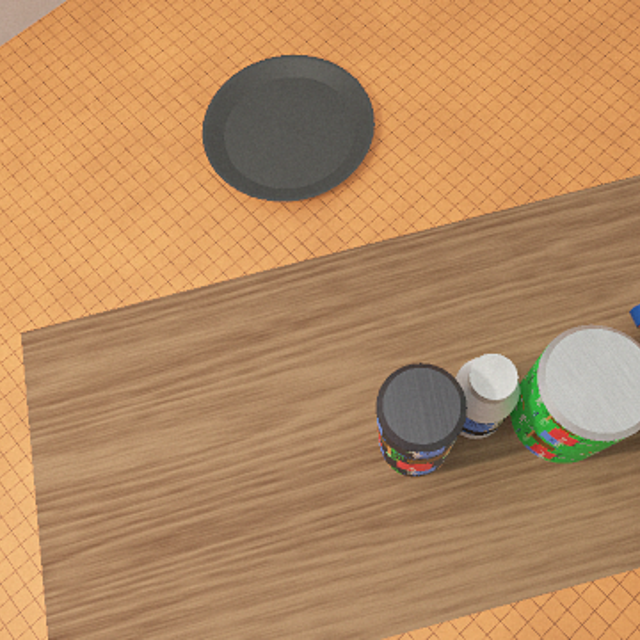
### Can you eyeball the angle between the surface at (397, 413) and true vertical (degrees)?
~90 degrees

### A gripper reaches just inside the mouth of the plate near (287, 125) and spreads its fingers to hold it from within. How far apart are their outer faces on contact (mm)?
~150 mm

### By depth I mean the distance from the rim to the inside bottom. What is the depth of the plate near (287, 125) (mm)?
~9 mm

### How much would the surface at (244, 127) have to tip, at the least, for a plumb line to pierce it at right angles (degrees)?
~0 degrees

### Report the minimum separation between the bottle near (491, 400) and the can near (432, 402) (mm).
~5 mm

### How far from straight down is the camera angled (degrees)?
~20 degrees

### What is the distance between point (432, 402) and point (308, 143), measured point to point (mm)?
~313 mm

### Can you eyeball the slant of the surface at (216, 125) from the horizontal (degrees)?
~29 degrees

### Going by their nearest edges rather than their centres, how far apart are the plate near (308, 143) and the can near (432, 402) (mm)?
~197 mm

